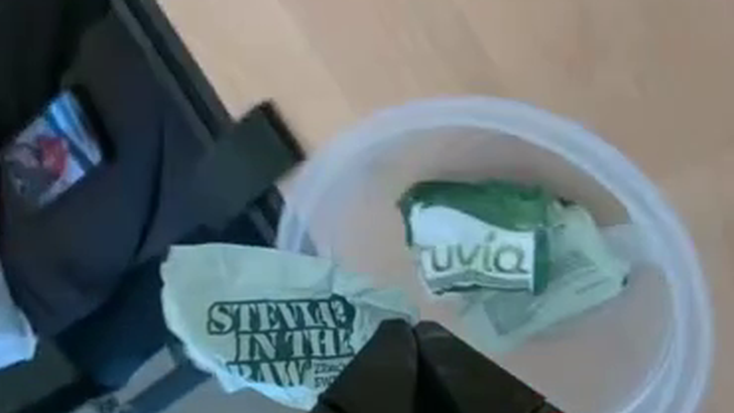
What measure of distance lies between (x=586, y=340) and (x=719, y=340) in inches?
1.43

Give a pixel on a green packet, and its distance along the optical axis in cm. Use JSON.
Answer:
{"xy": [504, 259], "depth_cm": 18.9}

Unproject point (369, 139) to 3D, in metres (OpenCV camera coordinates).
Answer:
(0.001, -0.022, 0.214)

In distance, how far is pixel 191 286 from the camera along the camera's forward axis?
110mm

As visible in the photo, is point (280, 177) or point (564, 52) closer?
point (564, 52)

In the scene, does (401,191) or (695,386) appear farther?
(401,191)

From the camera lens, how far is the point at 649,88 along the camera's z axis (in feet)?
0.55

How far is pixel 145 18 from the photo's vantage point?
0.796 ft

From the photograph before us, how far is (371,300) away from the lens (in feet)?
0.36

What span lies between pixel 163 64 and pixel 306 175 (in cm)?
7.4

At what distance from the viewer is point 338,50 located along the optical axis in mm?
208

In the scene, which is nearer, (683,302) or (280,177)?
(683,302)

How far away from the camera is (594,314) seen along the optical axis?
0.20 meters

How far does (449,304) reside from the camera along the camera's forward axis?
0.22m

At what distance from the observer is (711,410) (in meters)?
0.19

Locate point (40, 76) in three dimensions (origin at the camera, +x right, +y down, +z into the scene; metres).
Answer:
(-0.313, -0.124, 0.606)

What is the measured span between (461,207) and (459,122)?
2.6 cm

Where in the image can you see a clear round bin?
(681, 304)

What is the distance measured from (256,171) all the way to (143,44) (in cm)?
7.0
